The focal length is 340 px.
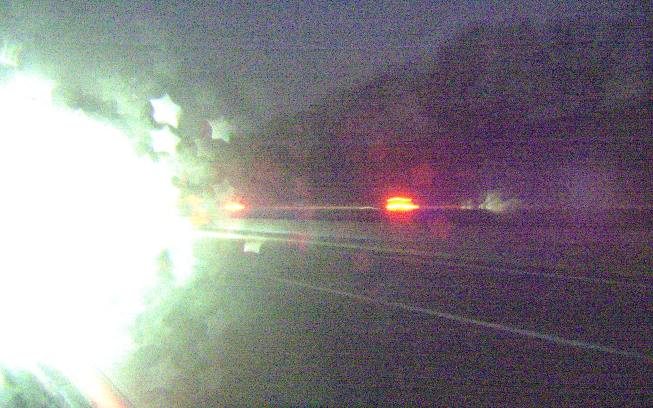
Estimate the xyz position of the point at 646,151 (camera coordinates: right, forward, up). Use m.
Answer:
(27.53, 28.78, 4.20)

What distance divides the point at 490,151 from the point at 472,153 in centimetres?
231

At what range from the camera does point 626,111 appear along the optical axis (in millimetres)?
38741

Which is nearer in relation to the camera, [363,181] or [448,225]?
[448,225]

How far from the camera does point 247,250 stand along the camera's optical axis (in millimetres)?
11791

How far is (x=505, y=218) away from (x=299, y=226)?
780 cm

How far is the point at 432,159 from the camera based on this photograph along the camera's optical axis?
52.3 meters

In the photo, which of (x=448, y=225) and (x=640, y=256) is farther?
(x=448, y=225)

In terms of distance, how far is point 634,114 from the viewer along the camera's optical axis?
126 feet

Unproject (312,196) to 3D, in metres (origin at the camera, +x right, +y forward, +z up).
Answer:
(-1.45, 52.52, 0.95)

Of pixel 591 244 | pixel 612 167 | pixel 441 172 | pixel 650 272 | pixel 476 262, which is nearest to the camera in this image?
pixel 650 272

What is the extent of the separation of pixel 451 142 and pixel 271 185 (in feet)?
110

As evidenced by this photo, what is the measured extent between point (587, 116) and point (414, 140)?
23.0 metres

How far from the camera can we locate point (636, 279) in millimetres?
6321

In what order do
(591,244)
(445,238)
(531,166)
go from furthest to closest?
1. (531,166)
2. (445,238)
3. (591,244)

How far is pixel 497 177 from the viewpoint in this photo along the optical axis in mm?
35896

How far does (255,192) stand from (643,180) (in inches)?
2225

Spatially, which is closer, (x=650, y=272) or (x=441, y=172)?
(x=650, y=272)

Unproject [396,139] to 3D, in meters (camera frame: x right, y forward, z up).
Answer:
(11.12, 50.41, 9.15)

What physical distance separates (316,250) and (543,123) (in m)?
45.3

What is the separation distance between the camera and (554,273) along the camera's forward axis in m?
7.08

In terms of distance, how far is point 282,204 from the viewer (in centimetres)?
5400

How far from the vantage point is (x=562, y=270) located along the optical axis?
7788 mm
